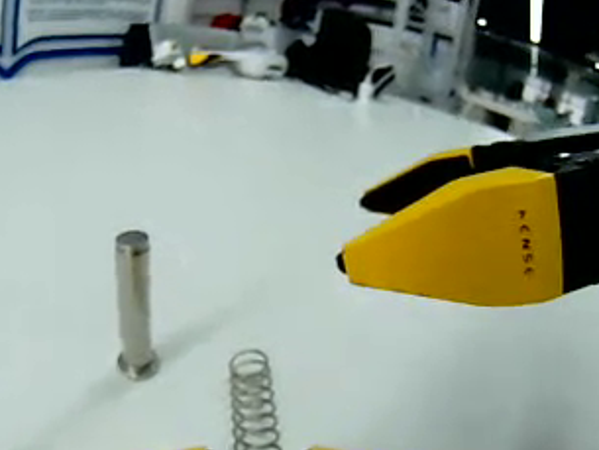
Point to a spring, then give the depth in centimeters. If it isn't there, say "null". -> (254, 415), 13 cm
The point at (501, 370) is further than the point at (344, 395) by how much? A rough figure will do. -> 3 cm.
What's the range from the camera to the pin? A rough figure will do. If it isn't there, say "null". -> 13 cm.
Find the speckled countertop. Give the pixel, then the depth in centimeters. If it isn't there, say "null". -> null
